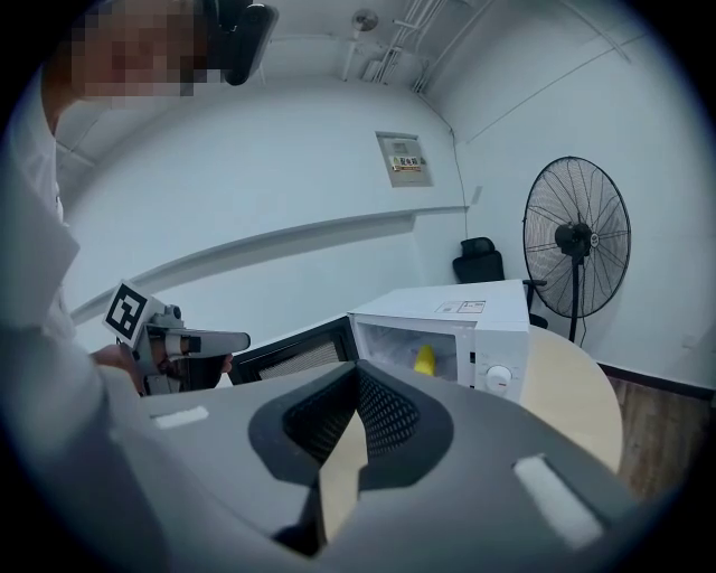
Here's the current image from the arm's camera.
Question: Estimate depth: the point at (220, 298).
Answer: approx. 100.9 cm

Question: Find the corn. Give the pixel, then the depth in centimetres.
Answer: (425, 362), 43.0 cm

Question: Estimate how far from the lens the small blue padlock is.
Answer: This image doesn't seem to have a small blue padlock in it.

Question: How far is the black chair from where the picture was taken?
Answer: approx. 131.2 cm

